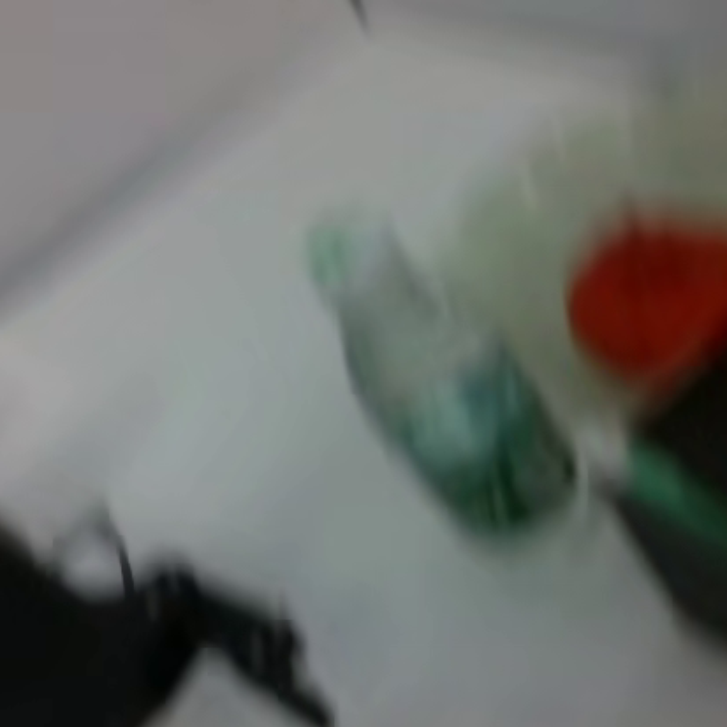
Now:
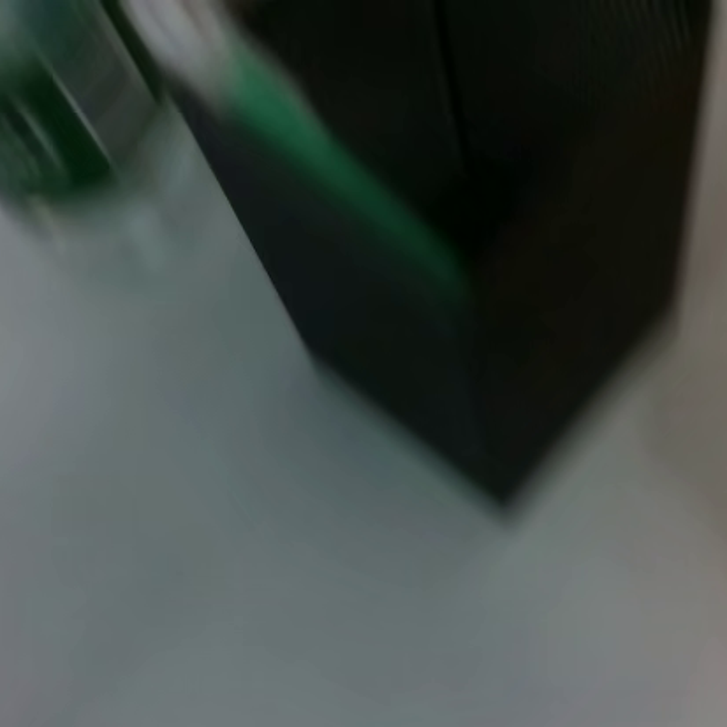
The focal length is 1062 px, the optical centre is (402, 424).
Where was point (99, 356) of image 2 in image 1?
[507, 611]
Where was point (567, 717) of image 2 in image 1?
out of view
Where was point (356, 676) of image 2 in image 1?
out of view
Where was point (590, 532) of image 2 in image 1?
out of view
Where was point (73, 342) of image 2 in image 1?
[488, 601]
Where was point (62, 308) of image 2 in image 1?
[479, 577]
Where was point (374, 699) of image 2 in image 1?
out of view
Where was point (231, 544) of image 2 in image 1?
out of view
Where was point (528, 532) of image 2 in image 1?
out of view
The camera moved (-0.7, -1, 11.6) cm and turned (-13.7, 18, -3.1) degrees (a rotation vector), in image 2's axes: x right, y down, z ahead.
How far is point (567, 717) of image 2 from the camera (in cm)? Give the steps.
In image 1: out of view, so can't triangulate
Estimated depth ≈ 25.8 cm
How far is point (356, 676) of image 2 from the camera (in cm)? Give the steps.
In image 1: out of view, so can't triangulate
Estimated depth ≈ 27.0 cm
